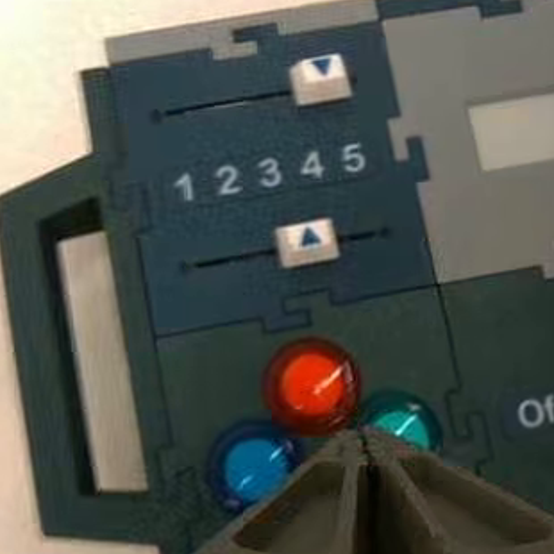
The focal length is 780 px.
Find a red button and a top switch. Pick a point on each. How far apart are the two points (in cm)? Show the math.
Red button: pixel (311, 385), depth ≈ 25.2 cm
Top switch: pixel (317, 77), depth ≈ 26.0 cm
Offset across the image ≈ 10.3 cm
Depth offset = 26.0 − 25.2 = 0.8 cm
Distance = √(offset across the image² + depth offset²) = √(10.3² + 0.8²) = 10.3 cm
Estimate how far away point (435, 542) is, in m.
0.089
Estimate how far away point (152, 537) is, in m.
0.253
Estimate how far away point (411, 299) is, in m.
0.267
